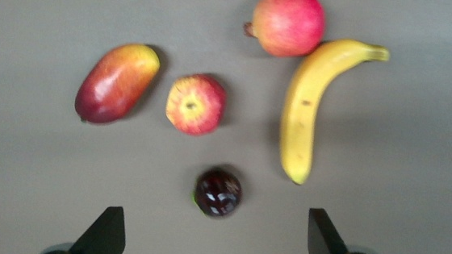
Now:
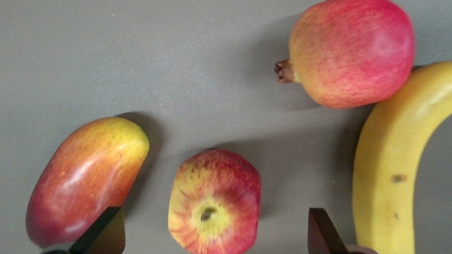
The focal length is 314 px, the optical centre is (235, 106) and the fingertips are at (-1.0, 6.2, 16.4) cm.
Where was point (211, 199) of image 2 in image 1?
[194, 96]
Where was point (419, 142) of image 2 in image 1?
[322, 83]
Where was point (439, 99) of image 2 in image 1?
[337, 60]
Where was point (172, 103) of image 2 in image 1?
[177, 42]
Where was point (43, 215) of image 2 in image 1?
[91, 96]
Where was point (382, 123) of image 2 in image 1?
[301, 69]
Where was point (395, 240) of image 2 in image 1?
[300, 141]
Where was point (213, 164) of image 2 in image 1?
[198, 77]
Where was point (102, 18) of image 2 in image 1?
out of view
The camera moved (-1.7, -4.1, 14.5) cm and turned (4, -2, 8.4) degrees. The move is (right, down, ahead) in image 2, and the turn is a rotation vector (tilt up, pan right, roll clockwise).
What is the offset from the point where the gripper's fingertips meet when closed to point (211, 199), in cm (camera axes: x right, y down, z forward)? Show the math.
Same point in image 1: (194, 96)
Lens distortion: small
Corrected for the turn = (194, 96) rotated by (-4, 2, -8.4) degrees = (206, 123)
Parallax in y = 123 - 199 = -76 px
Pixels from centre = 123 - 106 = 17 px
Depth = (focal length · move down - pixels from centre · move ahead) / parallax = (314 · (-4.1) - 17 · 14.5) / (-76) = (-1287.4 - 246.5) / (-76) = -1533.9 / (-76) = 20.2 cm
Right of the camera = (x - centre x) · depth / focal length = (211 - 235) · 20.2 / 314 = -1.5 cm
Down from the camera = (y - centre y) · depth / focal length = (199 - 106) · 20.2 / 314 = 6.0 cm
From the fingertips = (right, down, depth) - fingertips = (-1.5, 6.0, 20.2) - (-1.0, 6.2, 16.4) = (-0.5, -0.2, 3.8) cm
Between the fingers? no
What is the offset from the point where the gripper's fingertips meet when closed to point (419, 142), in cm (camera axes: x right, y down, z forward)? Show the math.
Same point in image 1: (322, 83)
Lens distortion: small
Corrected for the turn = (322, 83) rotated by (-4, 2, -8.4) degrees = (331, 91)
Parallax in x = 331 - 419 = -88 px
Pixels from centre = 331 - 235 = 96 px
Depth = (focal length · move right - pixels from centre · move ahead) / parallax = (314 · (-1.7) - 96 · 14.5) / (-88) = (-533.8 - 1392) / (-88) = -1925.8 / (-88) = 21.9 cm
Right of the camera = (x - centre x) · depth / focal length = (419 - 235) · 21.9 / 314 = 12.8 cm
Down from the camera = (y - centre y) · depth / focal length = (142 - 106) · 21.9 / 314 = 2.5 cm
From the fingertips = (right, down, depth) - fingertips = (12.8, 2.5, 21.9) - (-1.0, 6.2, 16.4) = (13.8, -3.7, 5.5) cm
Between the fingers? no
